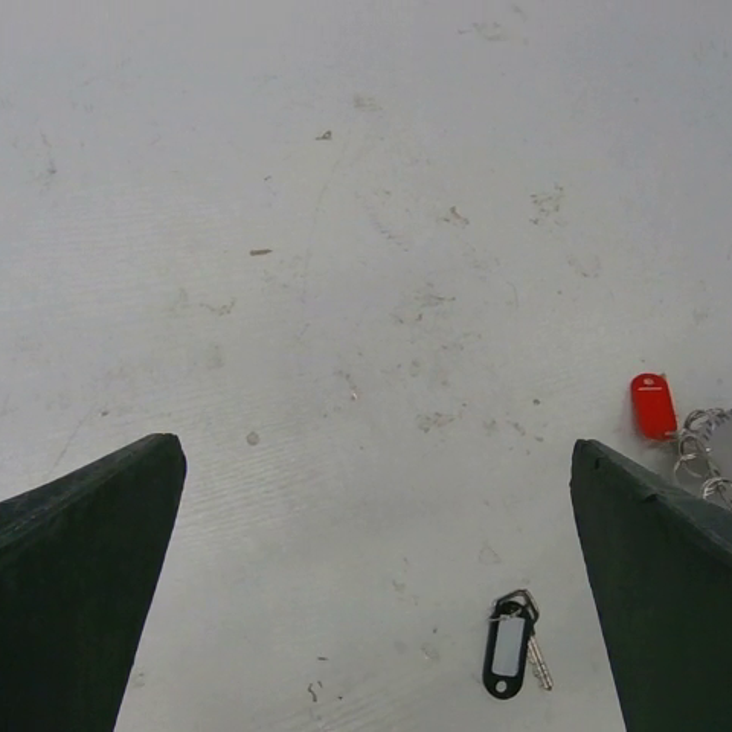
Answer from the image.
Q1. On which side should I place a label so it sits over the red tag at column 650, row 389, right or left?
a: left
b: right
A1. b

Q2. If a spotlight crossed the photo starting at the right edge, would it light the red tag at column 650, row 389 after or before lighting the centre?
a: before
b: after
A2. a

